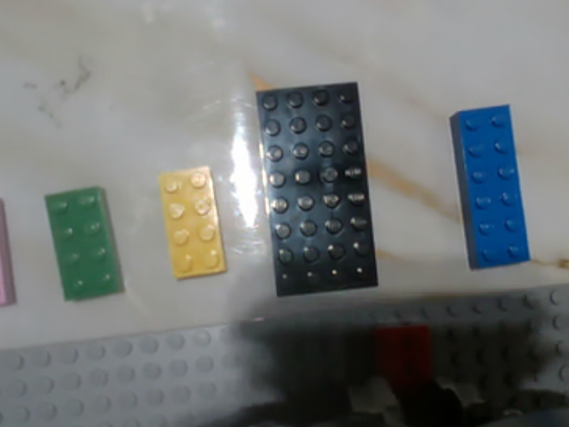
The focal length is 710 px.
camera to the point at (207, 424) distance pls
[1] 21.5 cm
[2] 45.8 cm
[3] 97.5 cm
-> [1]
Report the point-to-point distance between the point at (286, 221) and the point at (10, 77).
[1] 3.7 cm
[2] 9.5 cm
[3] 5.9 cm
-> [2]
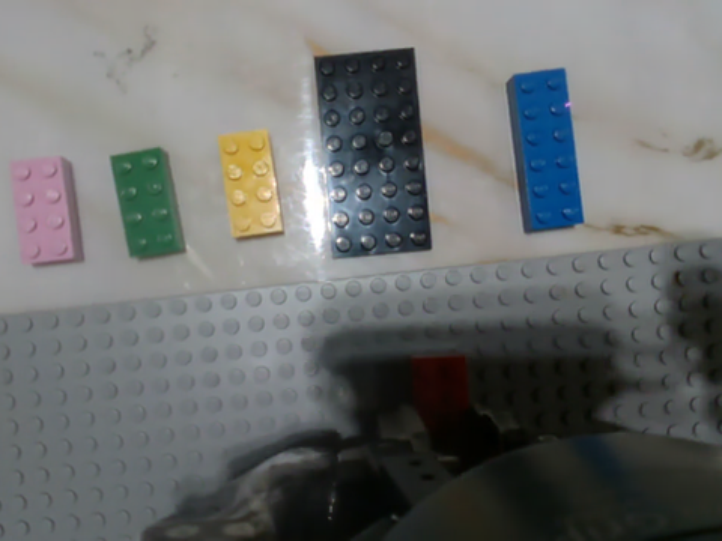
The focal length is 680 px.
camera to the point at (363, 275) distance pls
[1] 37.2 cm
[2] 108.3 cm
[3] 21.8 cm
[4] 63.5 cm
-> [3]
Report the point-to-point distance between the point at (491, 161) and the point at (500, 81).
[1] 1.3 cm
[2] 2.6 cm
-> [2]
